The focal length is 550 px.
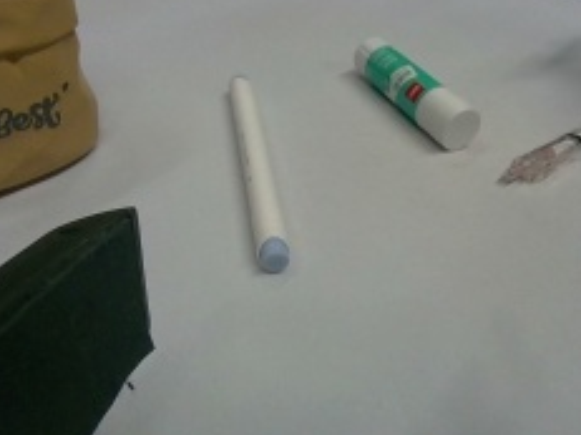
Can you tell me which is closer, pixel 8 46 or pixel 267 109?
pixel 8 46

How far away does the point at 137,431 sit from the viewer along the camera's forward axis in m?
0.162

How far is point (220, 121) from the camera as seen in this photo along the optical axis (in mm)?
294

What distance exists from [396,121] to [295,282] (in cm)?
14.0

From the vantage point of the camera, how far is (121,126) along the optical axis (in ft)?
0.933

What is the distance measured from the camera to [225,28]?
391 millimetres

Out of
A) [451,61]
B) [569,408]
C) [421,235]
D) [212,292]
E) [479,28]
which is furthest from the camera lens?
[479,28]

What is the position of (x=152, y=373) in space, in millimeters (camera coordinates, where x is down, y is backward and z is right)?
(48, -177, -42)

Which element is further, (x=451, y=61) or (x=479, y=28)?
(x=479, y=28)

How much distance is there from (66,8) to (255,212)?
0.347 ft

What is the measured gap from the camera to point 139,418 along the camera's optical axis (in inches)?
6.49

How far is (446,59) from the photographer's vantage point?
0.383 m

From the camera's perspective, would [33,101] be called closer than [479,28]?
Yes

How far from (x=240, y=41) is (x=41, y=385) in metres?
0.338

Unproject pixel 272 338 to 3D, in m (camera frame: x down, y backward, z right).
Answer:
(0.041, -0.188, -0.005)

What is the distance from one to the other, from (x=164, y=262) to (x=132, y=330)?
13.0 cm

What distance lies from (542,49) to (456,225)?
0.261 metres

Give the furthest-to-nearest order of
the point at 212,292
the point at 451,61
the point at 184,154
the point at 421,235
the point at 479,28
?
the point at 479,28, the point at 451,61, the point at 184,154, the point at 421,235, the point at 212,292

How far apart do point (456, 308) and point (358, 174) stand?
8.9 cm

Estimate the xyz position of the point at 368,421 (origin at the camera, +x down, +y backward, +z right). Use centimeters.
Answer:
(6.2, -16.6, 2.4)

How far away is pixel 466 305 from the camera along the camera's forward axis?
203 mm

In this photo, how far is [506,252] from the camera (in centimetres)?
22.7

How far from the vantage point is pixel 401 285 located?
0.210 meters
